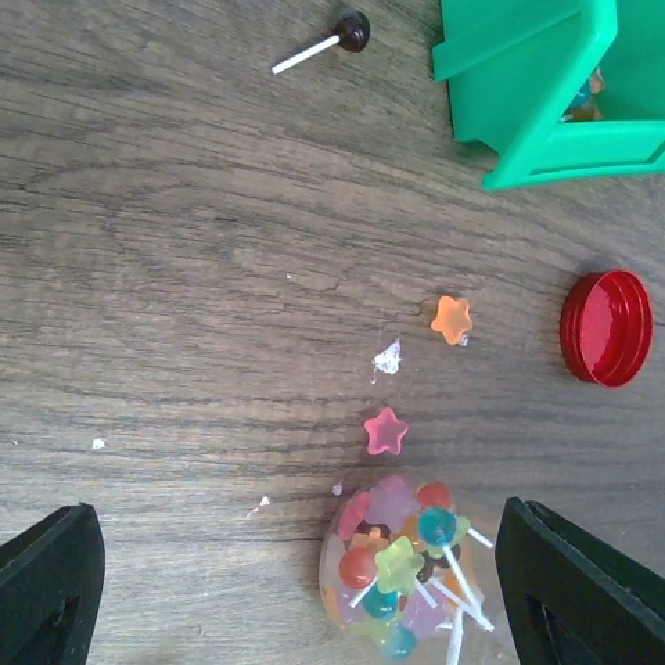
A hand sweeping in sideways from the left side of the frame would come level with which one first, the dark lollipop or the orange star seen at 452,316?
=> the dark lollipop
Seen from the camera, does reaching the dark lollipop from its right put the hand between the orange star seen at 452,316 and the dark lollipop?
=> yes
